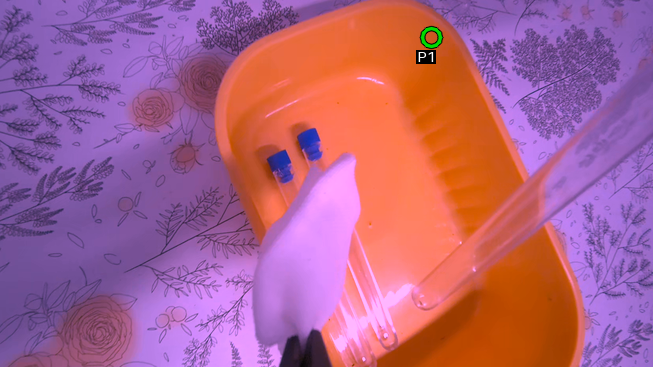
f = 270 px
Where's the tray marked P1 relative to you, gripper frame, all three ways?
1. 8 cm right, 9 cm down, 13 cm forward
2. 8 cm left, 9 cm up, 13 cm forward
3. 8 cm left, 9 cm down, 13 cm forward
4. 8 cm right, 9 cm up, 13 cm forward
4.

